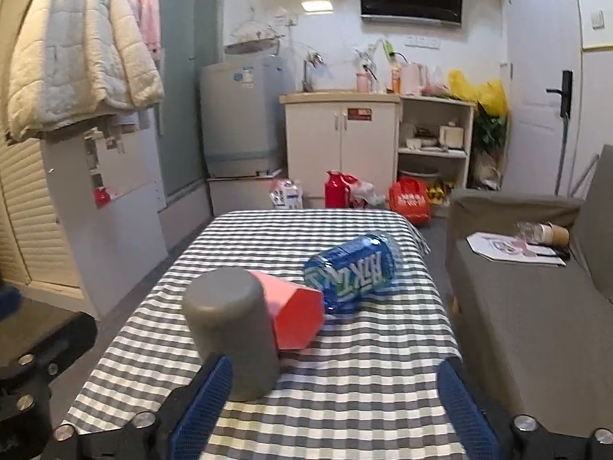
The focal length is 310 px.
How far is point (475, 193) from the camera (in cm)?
102.1
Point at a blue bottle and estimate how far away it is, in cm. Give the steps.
Pixel: (359, 266)
Edge pixels: (343, 244), (363, 294)
Apparent span = sqrt((363 - 343)^2 + (294 - 244)^2) = 54 px
True span: about 6.3 cm
Depth = focal length * true span / apparent span = 310 * 6.3 / 54 = 36.2 cm
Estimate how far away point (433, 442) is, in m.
0.211
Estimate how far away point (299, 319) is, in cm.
29.3
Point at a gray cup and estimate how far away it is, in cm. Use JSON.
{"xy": [225, 309], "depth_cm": 21.1}
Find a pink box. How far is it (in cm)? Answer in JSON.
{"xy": [295, 307], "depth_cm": 28.6}
